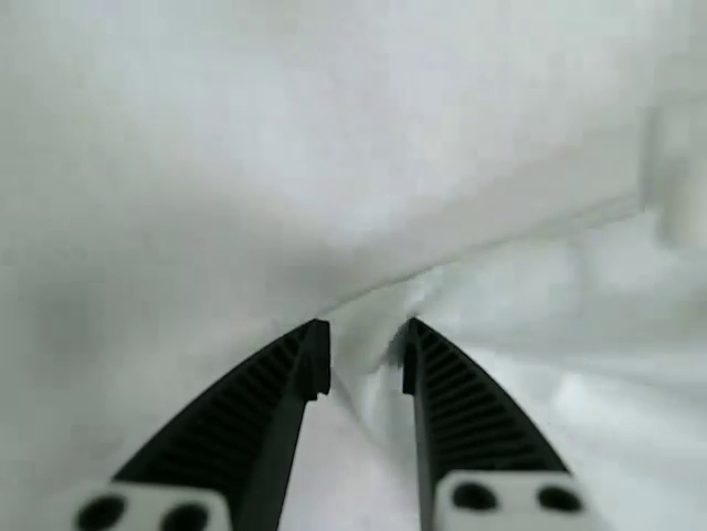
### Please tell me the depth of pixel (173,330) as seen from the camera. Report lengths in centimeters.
13.5

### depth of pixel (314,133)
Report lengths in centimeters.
11.7

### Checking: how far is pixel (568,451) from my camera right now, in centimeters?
14.5

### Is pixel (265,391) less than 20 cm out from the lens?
Yes.

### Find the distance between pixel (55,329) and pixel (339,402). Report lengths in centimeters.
8.0

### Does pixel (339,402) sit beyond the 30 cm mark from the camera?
No.

